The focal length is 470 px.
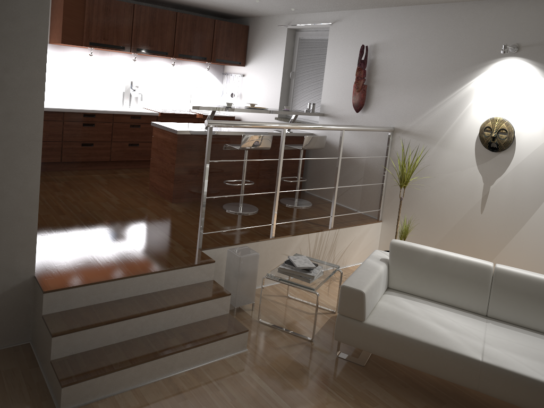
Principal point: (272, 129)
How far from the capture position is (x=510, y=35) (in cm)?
410

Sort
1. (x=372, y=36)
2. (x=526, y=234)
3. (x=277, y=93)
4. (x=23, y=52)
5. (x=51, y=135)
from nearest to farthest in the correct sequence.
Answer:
(x=23, y=52), (x=526, y=234), (x=372, y=36), (x=51, y=135), (x=277, y=93)

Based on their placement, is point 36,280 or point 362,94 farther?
point 362,94

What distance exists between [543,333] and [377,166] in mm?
2435

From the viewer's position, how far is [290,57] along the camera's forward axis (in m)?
6.64

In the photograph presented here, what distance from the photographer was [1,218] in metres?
2.83

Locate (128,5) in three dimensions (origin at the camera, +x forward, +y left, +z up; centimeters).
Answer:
(607, 187, 162)

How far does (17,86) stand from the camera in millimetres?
2787

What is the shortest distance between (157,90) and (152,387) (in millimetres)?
5006

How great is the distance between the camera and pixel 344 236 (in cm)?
481

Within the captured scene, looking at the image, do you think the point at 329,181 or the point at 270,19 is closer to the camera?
the point at 329,181

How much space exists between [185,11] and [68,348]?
5.52 meters

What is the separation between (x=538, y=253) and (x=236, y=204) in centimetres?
289

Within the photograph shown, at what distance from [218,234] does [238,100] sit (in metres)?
3.59

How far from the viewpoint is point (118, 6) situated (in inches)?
236

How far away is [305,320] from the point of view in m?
3.70

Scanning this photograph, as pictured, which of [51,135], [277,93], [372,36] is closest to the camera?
[372,36]

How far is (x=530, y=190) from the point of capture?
395cm

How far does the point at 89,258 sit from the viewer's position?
3.34 m

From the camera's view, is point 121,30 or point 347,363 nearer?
point 347,363

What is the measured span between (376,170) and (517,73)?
1.80 meters

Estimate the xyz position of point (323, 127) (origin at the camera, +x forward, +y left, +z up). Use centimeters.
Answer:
(440, -48, 2)

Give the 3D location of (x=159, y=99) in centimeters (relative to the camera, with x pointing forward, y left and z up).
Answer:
(719, 174, 46)
